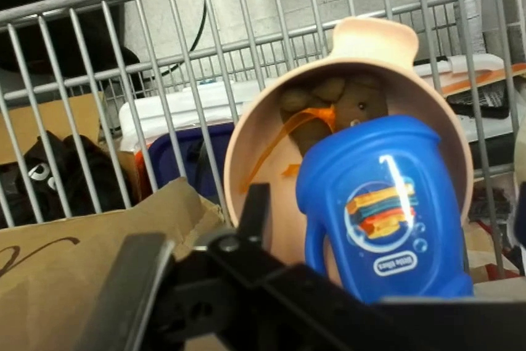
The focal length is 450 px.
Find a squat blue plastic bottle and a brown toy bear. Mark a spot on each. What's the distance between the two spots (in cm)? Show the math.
Squat blue plastic bottle: at (377, 203), depth: about 19.3 cm
Brown toy bear: at (353, 92), depth: about 22.7 cm
Difference across the image: about 5.2 cm
Depth difference = 22.7 - 19.3 = 3.4 cm
Straight-line distance = sqrt(difference across the image^2 + depth difference^2) = sqrt(5.2^2 + 3.4^2) = 6.2 cm
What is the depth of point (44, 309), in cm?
14.1
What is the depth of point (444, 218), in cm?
18.9
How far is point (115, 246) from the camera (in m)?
0.18
